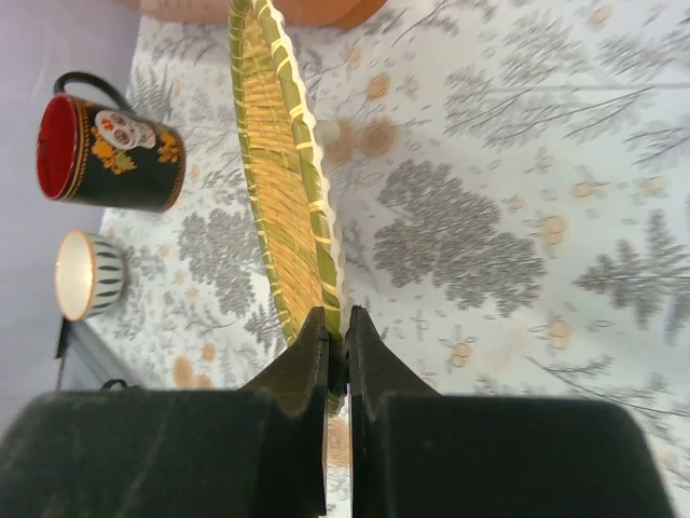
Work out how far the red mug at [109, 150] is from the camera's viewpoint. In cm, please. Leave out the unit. 40.3
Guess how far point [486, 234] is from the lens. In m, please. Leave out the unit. 0.268
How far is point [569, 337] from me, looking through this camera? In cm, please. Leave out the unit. 23.9
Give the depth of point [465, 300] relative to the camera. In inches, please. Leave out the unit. 10.8
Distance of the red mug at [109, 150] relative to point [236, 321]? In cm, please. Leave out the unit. 20.4
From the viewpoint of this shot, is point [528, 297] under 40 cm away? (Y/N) Y
